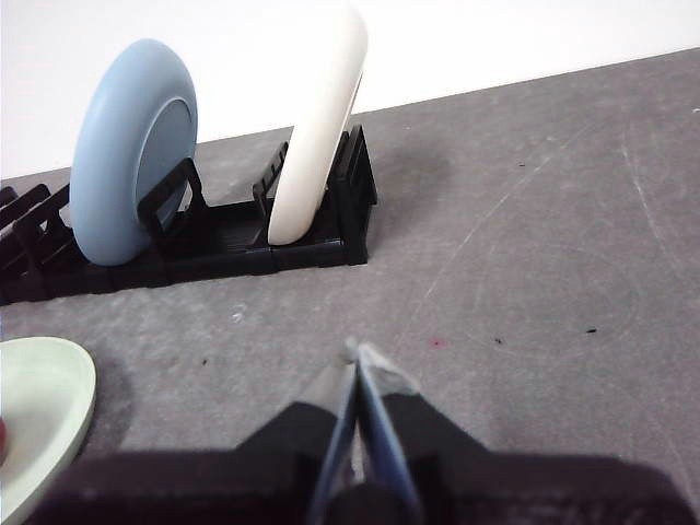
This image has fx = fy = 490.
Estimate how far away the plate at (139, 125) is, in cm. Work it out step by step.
Physical span ≈ 17.5 cm
Edges: (81, 249), (177, 56)
Apparent span = √((177 - 81)² + (249 - 56)²) = 216 px
Distance from the camera = focal length · physical span / apparent span = 490 · 17.5 / 216 = 39.7 cm
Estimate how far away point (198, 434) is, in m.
0.288
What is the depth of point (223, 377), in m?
0.323
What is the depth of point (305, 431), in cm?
8.5
